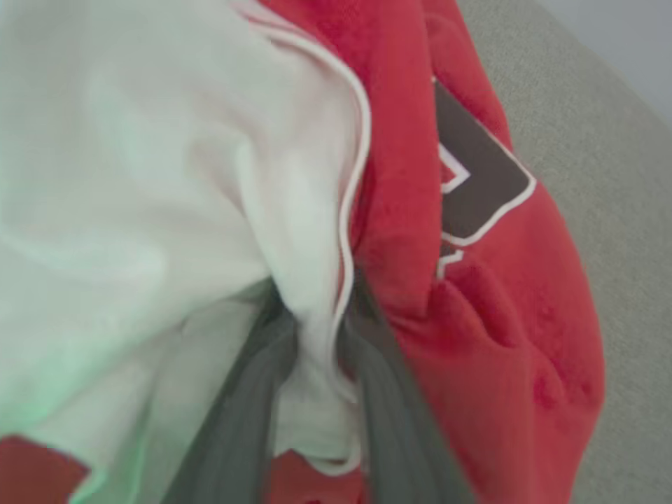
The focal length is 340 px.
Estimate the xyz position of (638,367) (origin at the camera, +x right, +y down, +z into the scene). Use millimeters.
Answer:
(149, 57, 168)

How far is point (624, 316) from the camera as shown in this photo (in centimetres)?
17.3

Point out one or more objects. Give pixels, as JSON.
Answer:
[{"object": "red-and-white garment", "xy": [484, 336]}]

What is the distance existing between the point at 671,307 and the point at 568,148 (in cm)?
10.4

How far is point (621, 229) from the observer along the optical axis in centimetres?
19.0

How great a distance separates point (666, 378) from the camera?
172 millimetres

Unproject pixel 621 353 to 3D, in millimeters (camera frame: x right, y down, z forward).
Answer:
(139, 50, 166)

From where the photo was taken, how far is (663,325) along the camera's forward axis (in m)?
0.181

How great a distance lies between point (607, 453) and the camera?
0.151 m

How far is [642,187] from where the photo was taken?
20.8cm

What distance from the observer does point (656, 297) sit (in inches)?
7.25

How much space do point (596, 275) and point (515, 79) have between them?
0.112 metres

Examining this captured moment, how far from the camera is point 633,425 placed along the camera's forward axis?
6.25 inches
